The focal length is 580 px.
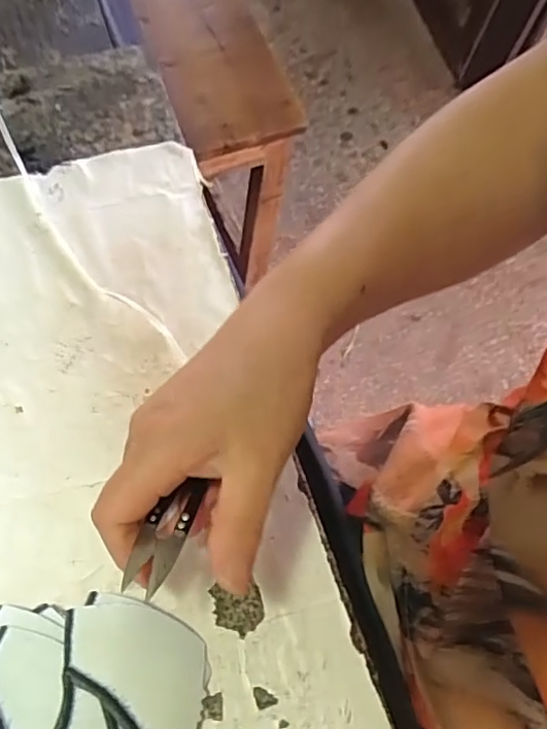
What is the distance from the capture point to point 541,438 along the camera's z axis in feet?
1.03

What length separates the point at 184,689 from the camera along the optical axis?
0.26 meters

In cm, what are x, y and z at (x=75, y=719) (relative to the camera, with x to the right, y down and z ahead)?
(-9.4, 16.8, 22.9)

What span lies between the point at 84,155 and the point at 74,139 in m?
0.02

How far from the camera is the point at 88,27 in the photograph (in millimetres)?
520

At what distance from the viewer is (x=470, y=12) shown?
1.69 metres

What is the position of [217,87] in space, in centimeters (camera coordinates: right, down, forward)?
(-8.9, -31.7, 89.7)

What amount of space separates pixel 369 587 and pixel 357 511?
59 mm

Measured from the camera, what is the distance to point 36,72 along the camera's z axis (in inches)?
18.99

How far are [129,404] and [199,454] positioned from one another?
11.9 centimetres

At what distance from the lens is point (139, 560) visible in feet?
0.78

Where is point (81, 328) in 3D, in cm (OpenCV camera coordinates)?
(-12.1, -1.5, 37.0)

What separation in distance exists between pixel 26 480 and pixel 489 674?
0.962 feet

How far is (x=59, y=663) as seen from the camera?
243mm

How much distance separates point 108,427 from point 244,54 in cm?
71.2

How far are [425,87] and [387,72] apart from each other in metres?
0.11

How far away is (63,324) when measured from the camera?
0.37 meters

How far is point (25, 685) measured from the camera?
0.773 ft
